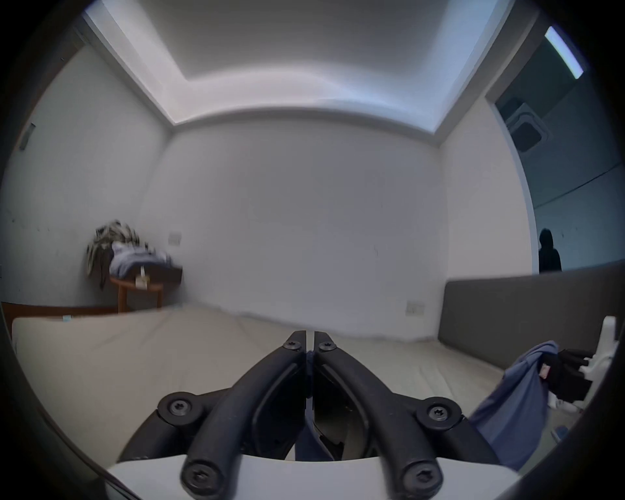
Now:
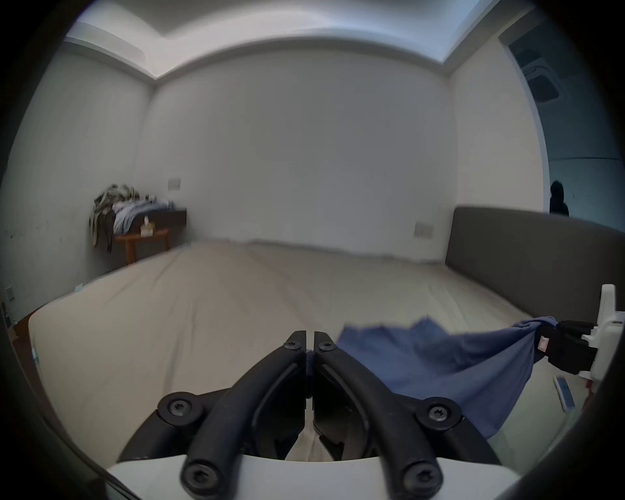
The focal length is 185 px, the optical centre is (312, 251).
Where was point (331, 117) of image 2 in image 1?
[329, 199]
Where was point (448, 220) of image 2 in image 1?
[439, 296]
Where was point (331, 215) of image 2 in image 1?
[324, 296]
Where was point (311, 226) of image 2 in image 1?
[303, 305]
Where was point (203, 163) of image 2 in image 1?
[205, 227]
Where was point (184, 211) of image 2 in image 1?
[180, 269]
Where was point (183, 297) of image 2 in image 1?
[171, 364]
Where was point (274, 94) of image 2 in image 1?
[279, 170]
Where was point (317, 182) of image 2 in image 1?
[312, 262]
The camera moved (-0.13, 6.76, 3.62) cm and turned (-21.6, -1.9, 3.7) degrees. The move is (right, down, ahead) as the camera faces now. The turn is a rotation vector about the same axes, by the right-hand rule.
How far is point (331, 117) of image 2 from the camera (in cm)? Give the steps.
In image 1: (329, 199)
Lens distortion: too large to triangulate
Depth ≈ 115.3 cm
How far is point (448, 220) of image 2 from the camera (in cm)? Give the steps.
In image 1: (439, 296)
Lens distortion: too large to triangulate
Depth ≈ 124.7 cm
